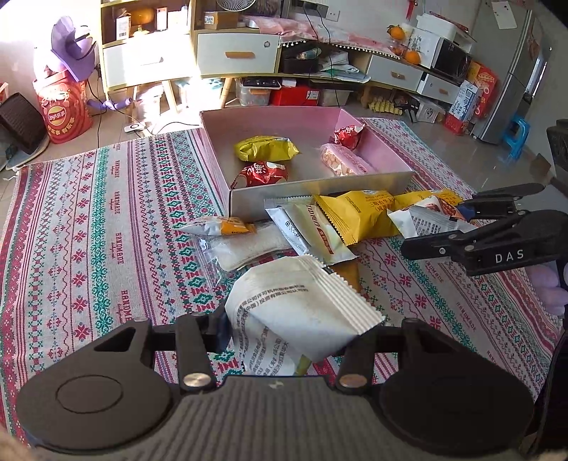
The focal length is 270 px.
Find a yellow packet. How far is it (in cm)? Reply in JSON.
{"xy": [259, 148], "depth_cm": 31.0}
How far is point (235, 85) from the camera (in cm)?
112.9
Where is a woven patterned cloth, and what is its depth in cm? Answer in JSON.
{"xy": [95, 253], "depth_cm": 22.2}
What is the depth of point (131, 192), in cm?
28.5
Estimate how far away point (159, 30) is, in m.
0.78
